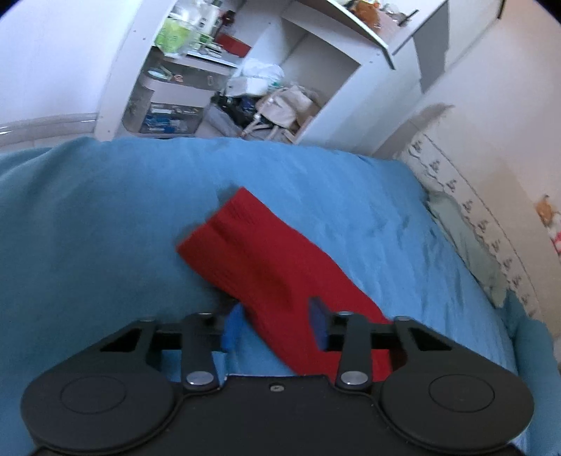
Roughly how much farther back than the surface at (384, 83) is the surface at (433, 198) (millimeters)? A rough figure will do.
341 millimeters.
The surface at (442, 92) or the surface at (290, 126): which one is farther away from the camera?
The surface at (442, 92).
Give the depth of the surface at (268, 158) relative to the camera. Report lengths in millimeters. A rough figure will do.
288 millimeters.
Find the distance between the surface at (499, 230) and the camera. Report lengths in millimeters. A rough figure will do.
1093 millimeters.
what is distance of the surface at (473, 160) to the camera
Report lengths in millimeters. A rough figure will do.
1117 millimeters.
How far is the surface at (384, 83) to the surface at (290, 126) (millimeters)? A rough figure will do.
388 millimeters.
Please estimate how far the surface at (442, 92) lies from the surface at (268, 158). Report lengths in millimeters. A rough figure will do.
1570 millimeters.
